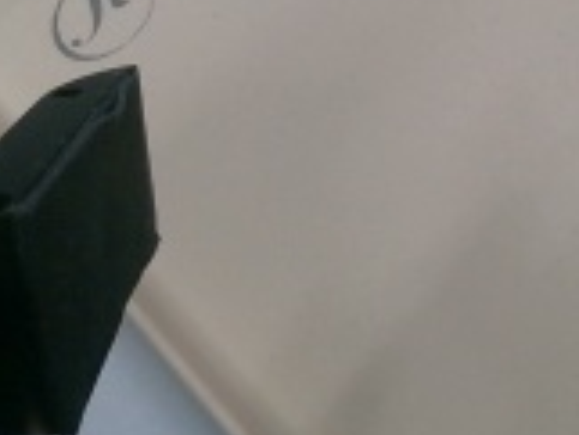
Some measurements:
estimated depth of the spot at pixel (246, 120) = 8 in
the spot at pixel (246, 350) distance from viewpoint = 7 in
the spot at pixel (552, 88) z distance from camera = 7 in
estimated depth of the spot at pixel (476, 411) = 6 in
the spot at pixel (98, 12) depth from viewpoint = 9 in
